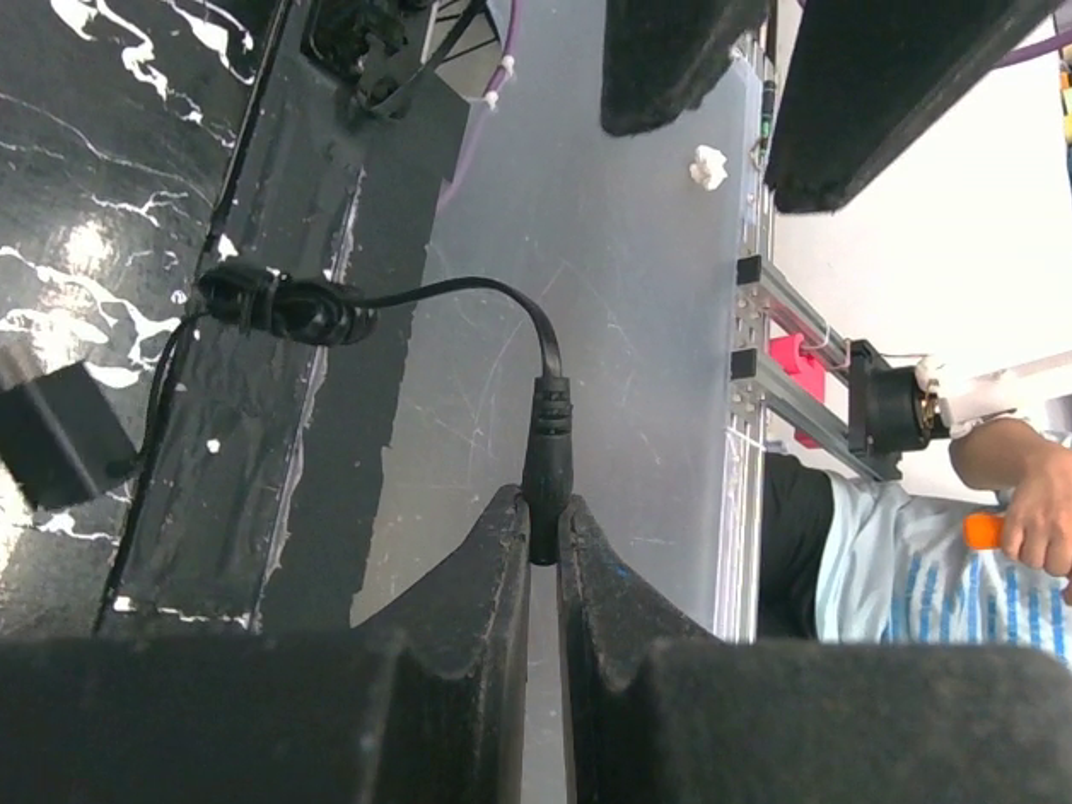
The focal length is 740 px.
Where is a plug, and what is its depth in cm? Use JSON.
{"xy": [52, 425], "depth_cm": 29.3}
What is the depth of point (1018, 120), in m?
2.241
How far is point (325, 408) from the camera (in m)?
0.388
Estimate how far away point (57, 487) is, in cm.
29.2
